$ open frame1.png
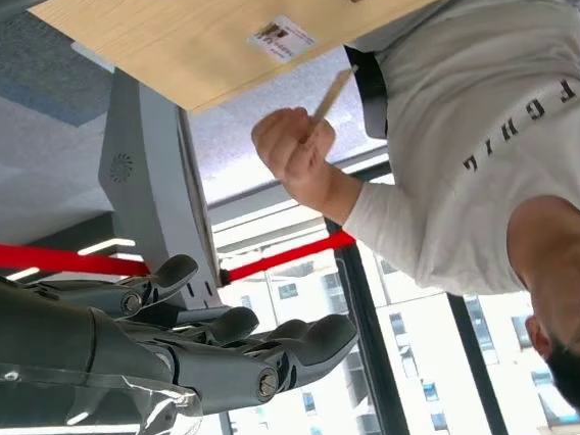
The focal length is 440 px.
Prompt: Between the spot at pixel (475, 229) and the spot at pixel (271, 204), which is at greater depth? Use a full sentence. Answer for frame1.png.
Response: Of the two, the spot at pixel (475, 229) and the spot at pixel (271, 204), the farther is the spot at pixel (271, 204).

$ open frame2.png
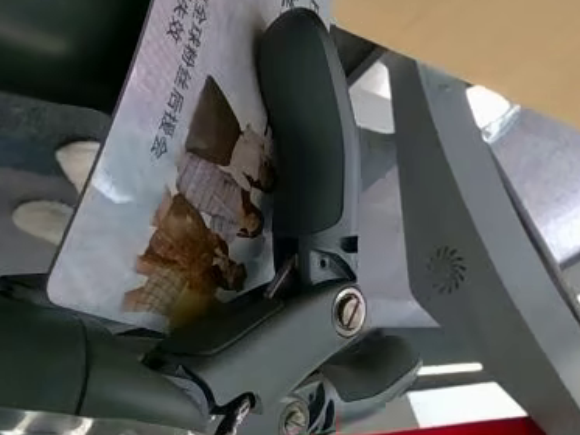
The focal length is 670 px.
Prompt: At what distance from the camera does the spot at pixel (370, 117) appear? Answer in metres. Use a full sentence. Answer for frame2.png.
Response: The spot at pixel (370, 117) lies at roughly 1.57 m from the camera.

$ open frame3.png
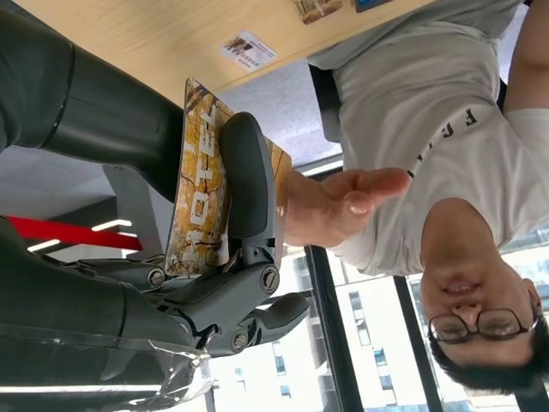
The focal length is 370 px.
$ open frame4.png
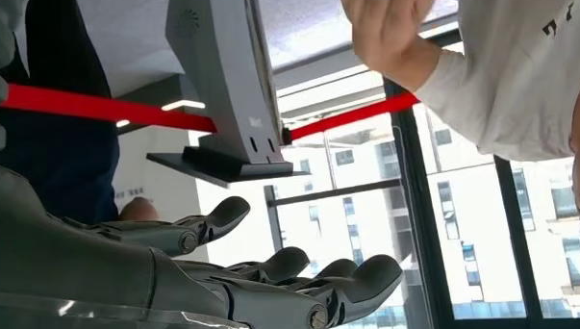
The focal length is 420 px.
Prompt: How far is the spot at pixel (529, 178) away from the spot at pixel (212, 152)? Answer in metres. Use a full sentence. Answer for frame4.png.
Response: The straight-line distance between the spot at pixel (529, 178) and the spot at pixel (212, 152) is 2.63 m.

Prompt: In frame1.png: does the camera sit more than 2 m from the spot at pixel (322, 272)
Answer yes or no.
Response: yes

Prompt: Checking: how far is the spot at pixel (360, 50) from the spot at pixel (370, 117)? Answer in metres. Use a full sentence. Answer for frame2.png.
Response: Between the spot at pixel (360, 50) and the spot at pixel (370, 117), the distance is 0.19 m.

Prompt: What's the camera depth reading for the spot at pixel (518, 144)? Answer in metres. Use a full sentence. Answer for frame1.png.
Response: From the lens, the spot at pixel (518, 144) is about 0.70 m away.

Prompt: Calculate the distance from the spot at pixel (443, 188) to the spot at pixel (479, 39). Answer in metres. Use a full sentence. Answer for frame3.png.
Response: distance from the spot at pixel (443, 188) to the spot at pixel (479, 39) is roughly 0.30 m

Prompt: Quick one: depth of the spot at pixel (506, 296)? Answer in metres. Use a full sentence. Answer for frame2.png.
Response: The depth at the spot at pixel (506, 296) is 1.16 m.

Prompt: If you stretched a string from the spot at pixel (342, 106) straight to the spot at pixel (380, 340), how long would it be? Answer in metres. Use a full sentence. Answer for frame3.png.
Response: The direct distance between the spot at pixel (342, 106) and the spot at pixel (380, 340) works out to 2.74 m.

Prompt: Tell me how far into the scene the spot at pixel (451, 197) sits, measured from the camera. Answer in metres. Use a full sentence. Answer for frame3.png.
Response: The photo places the spot at pixel (451, 197) at a depth of 0.72 m.

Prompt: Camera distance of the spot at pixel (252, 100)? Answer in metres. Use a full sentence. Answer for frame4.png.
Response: The distance from the camera to the spot at pixel (252, 100) is 1.25 m.

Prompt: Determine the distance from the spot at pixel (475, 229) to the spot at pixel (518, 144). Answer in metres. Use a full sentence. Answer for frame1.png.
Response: The 3D distance between the spot at pixel (475, 229) and the spot at pixel (518, 144) comes to 0.14 m.

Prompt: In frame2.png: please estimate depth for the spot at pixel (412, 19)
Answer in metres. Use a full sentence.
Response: Looking through the camera, the spot at pixel (412, 19) is about 0.29 m away.

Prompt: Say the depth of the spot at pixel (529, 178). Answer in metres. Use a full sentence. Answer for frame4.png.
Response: Measured from the camera, the spot at pixel (529, 178) is 2.96 m away.

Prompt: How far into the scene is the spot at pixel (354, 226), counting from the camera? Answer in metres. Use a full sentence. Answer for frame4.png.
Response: The estimated depth of the spot at pixel (354, 226) from the camera is 3.57 m.

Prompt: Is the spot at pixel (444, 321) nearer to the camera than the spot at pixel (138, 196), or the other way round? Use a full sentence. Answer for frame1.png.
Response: Weighing the spot at pixel (138, 196) against the spot at pixel (444, 321) for camera distance, the nearer is the spot at pixel (138, 196).

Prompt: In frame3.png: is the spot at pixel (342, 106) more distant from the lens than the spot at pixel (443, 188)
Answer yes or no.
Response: yes

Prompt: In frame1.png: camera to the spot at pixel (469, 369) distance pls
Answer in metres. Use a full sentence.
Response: The spot at pixel (469, 369) is at a depth of 3.07 m.

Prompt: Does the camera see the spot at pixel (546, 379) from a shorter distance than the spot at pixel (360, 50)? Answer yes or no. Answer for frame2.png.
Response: yes

